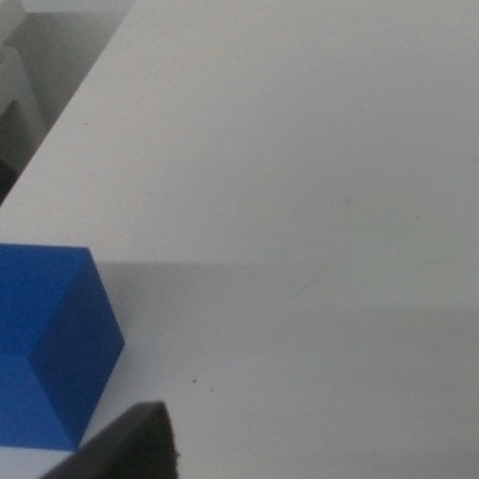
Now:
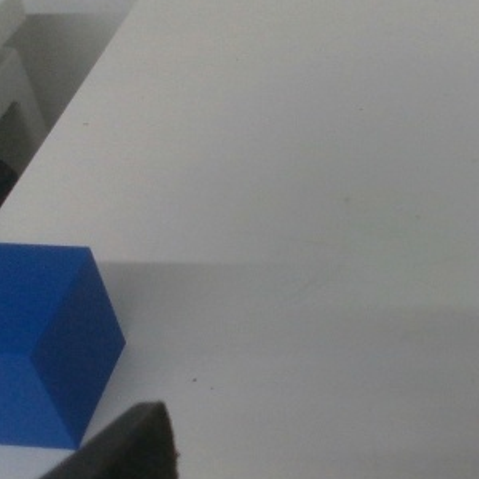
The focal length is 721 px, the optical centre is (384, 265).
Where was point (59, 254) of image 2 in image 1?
[58, 255]
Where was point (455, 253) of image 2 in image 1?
[456, 252]
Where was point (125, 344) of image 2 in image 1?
[124, 344]
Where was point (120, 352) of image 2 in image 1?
[119, 352]
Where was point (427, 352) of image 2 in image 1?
[427, 352]
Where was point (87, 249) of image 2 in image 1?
[86, 250]
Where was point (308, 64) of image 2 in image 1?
[308, 63]
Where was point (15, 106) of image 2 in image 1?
[14, 105]
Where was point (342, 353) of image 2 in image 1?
[342, 353]
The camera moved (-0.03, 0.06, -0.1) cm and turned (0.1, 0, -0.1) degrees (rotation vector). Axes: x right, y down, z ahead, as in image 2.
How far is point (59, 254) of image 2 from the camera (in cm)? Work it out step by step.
Match in image 1: (58, 255)
Lens distortion: small
With the camera's turn undone = (58, 255) rotated by (-0.1, 0, 0.1) degrees = (58, 256)
Disparity in y = 256 − 254 = 2 px, too small to triangulate
Depth by eye ≈ 24.2 cm
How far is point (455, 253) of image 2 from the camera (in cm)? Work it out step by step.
Match in image 1: (456, 252)
Lens distortion: small
With the camera's turn undone = (456, 252) rotated by (-0.1, 0, 0.1) degrees = (456, 253)
Disparity in x = 456 − 455 = 1 px, too small to triangulate
Depth by eye ≈ 31.1 cm
